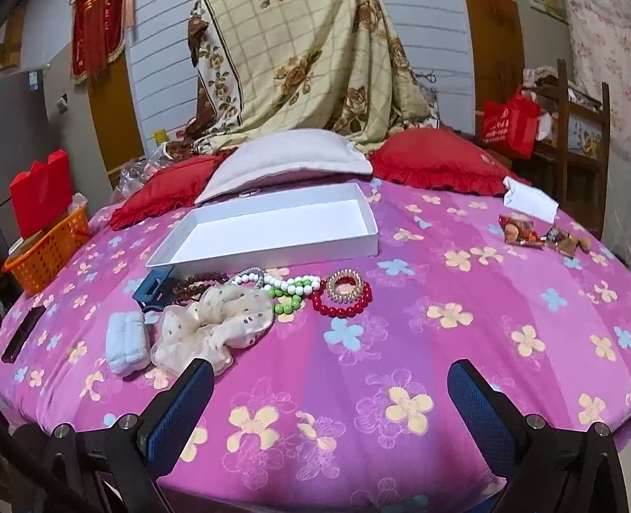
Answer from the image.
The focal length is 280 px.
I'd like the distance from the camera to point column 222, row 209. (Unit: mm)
I'd say 529 mm.
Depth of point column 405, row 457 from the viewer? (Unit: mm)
It's 143 mm away.
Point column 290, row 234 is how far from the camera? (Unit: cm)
43.1 cm or so.
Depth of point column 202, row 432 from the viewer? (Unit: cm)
Point column 202, row 432 sits about 17.6 cm away.
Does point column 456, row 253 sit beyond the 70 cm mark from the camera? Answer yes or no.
no
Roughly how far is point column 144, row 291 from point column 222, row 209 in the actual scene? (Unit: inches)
approx 10.0 in
